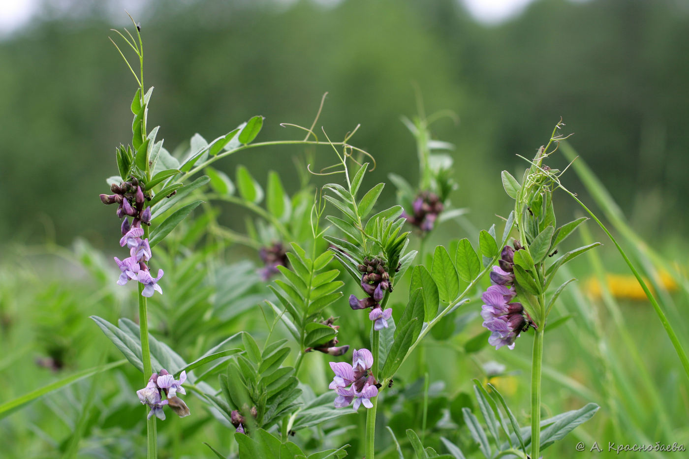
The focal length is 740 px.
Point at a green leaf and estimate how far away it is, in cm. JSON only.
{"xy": [509, 415], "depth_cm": 28.7}
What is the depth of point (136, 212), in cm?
27.9
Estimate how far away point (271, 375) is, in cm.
28.8
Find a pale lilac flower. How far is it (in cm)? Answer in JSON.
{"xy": [152, 398], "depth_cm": 27.0}
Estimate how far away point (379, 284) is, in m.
0.274
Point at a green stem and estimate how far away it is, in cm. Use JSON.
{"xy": [146, 363], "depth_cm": 28.0}
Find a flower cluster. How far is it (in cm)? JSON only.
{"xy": [134, 234], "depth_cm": 27.1}
